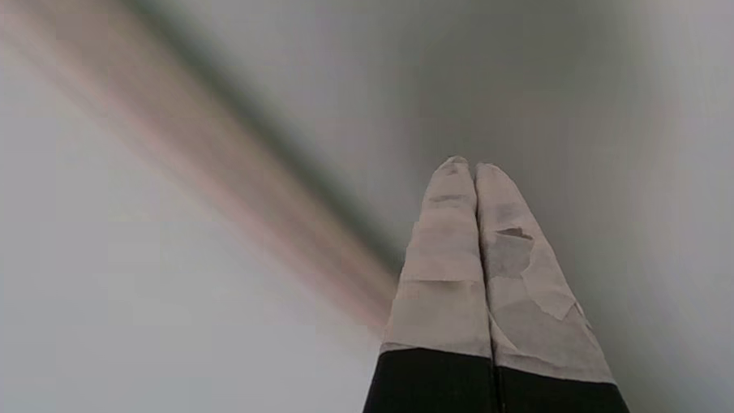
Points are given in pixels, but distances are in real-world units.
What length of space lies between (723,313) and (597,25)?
24.1cm

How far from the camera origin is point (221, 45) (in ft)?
0.724

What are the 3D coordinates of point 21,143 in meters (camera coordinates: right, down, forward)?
(-0.154, -0.028, 0.251)

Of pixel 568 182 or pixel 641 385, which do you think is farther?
pixel 641 385

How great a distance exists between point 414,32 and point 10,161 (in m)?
0.194

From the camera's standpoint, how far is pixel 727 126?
23.7 centimetres

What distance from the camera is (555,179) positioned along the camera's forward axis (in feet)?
0.859

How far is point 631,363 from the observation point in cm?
37.0

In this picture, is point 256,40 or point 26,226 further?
point 26,226

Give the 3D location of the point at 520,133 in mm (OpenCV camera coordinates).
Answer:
(74, -35, 245)

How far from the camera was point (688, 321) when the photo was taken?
0.336 meters

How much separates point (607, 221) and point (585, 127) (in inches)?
2.61

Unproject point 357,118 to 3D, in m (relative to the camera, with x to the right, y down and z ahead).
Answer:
(-0.004, -0.040, 0.241)

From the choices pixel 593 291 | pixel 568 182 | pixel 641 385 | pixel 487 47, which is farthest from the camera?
pixel 641 385

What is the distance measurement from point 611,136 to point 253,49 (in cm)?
17.0

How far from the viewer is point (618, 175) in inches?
10.20

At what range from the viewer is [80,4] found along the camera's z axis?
0.211 meters

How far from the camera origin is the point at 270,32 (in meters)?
0.217

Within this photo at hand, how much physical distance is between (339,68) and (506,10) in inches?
2.90

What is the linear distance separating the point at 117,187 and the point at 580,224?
0.788ft

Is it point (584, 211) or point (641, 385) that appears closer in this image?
point (584, 211)

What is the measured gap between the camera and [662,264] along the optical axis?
0.301m

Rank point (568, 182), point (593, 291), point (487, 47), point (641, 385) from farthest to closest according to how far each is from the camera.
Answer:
point (641, 385), point (593, 291), point (568, 182), point (487, 47)
